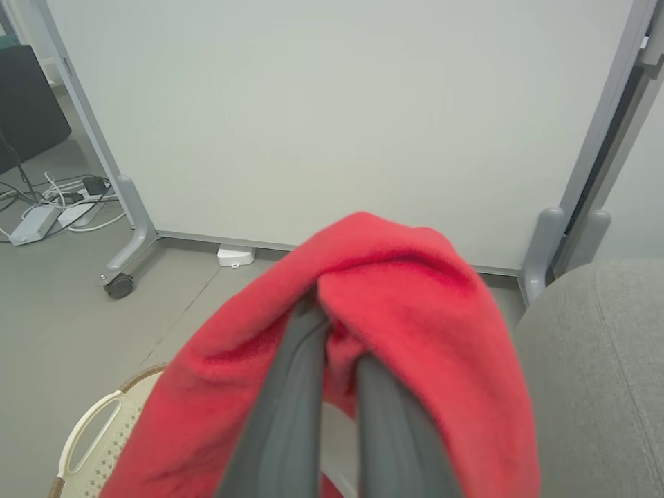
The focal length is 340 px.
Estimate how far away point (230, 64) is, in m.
0.592
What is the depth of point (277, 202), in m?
0.762
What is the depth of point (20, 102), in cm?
146.0
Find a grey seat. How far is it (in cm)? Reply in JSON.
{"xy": [650, 337], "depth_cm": 27.7}
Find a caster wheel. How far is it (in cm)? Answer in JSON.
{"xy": [118, 288], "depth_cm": 80.8}
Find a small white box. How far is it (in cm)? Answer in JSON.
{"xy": [235, 254], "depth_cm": 89.4}
